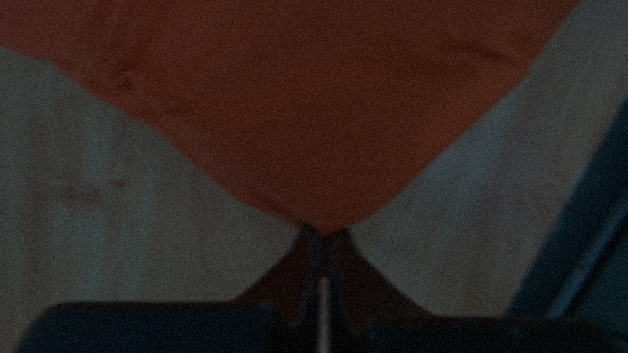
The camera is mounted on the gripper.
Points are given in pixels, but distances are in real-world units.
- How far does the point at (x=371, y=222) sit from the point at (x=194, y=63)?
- ~13.3 cm
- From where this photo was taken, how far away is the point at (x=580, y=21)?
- ~19.8 cm
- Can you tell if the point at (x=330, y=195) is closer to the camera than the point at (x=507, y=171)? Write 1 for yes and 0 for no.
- 1
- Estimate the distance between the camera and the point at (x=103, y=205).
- ~26.6 cm
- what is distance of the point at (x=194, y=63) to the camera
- ~20.8 cm
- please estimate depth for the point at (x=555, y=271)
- ~25.0 cm
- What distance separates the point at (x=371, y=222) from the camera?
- ~24.7 cm
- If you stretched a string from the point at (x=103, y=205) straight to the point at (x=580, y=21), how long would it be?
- ~29.3 cm
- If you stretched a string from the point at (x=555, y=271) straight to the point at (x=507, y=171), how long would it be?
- ~8.0 cm
